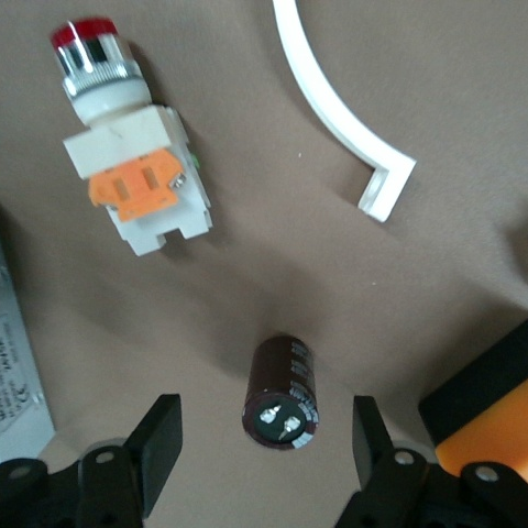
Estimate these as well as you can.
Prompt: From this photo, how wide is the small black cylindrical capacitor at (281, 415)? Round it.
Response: 0.03 m.

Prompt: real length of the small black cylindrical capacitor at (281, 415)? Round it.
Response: 0.05 m.

